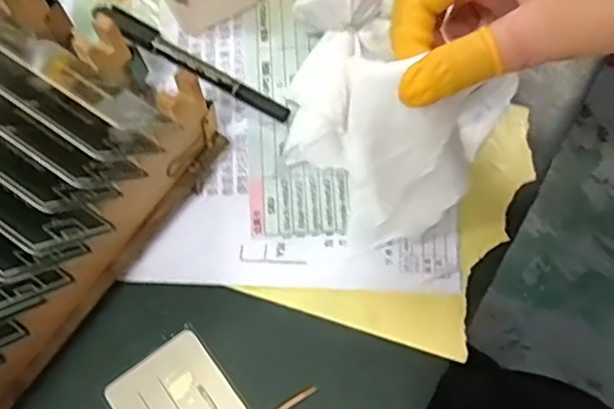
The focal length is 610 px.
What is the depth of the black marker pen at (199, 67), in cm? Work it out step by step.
Opposite edges: (96, 8), (289, 120)
Physical size across the view ≈ 13.4 cm
Size in the image = √((289 − 96)² + (120 − 8)²) = 223 px
Distance = focal length × physical size / size in the image = 610 × 13.4 / 223 = 36.7 cm
